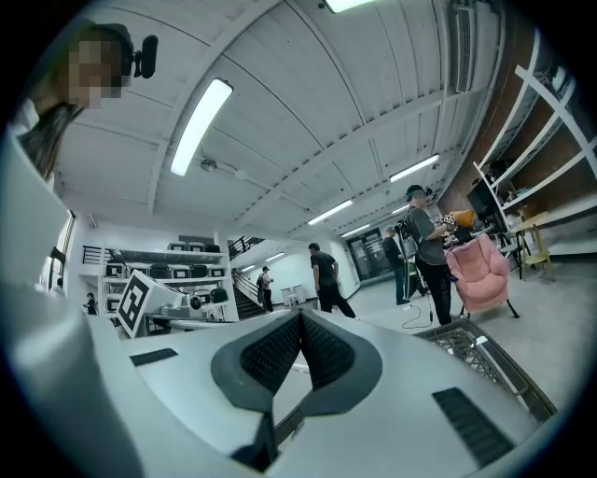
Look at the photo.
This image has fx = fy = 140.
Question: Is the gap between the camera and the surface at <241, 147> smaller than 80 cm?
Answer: No.

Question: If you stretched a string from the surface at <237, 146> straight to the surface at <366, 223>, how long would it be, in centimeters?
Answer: Close to 486.6 cm.

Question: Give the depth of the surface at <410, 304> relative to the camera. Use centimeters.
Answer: I'd say 226.2 cm.

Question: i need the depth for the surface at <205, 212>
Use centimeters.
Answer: The camera is 277.5 cm from the surface at <205, 212>.

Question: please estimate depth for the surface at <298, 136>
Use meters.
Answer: 1.773 m, roughly.

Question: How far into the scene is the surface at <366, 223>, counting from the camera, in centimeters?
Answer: The camera is 507.9 cm from the surface at <366, 223>.

